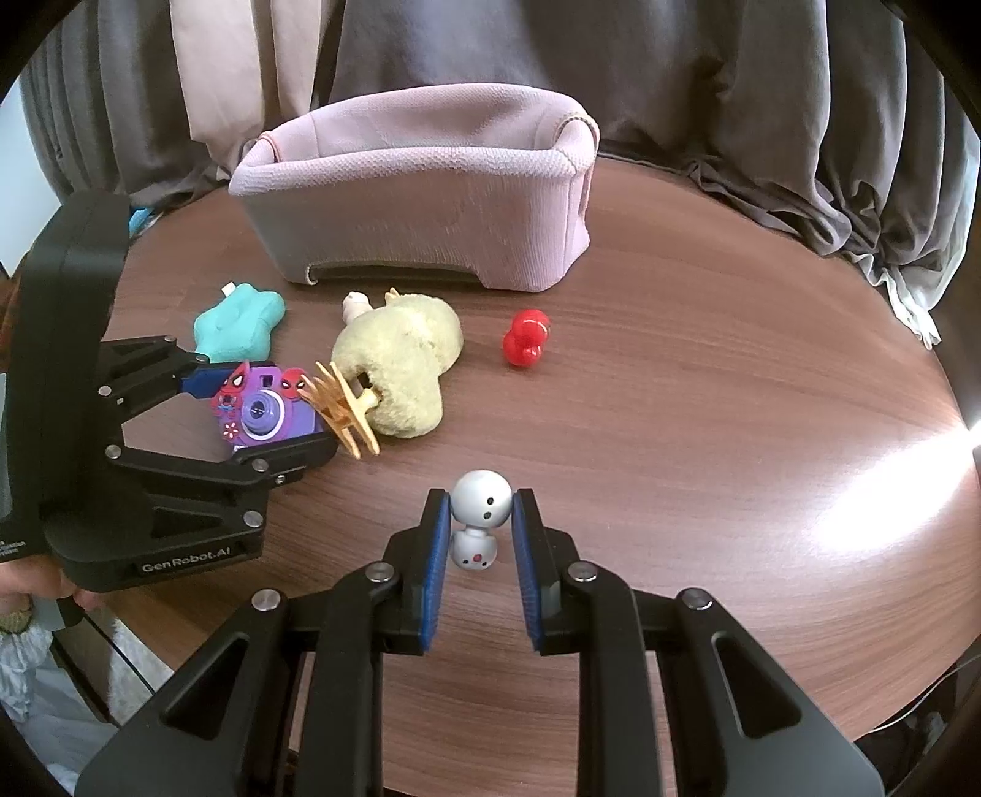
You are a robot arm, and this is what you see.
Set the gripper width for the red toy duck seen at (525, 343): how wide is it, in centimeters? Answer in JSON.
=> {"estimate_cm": 2.0}
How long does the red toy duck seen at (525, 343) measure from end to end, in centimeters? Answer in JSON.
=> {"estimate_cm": 3.3}
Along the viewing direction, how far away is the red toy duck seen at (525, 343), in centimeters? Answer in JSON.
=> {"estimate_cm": 18.8}
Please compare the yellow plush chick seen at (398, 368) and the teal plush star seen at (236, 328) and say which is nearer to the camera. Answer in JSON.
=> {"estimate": "yellow plush chick"}
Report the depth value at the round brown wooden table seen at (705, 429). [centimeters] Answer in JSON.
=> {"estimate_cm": 18.2}
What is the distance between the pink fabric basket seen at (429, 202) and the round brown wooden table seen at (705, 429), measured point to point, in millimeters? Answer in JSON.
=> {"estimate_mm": 192}
